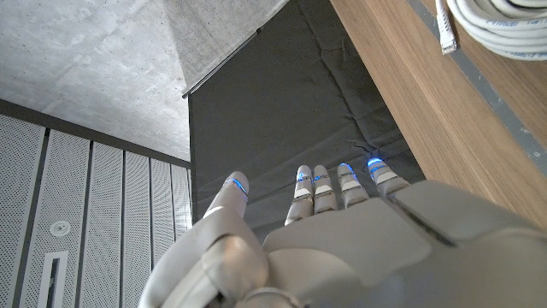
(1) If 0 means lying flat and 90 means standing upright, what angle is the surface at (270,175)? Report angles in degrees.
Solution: 84 deg
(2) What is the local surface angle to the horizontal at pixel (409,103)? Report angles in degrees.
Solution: 0 deg
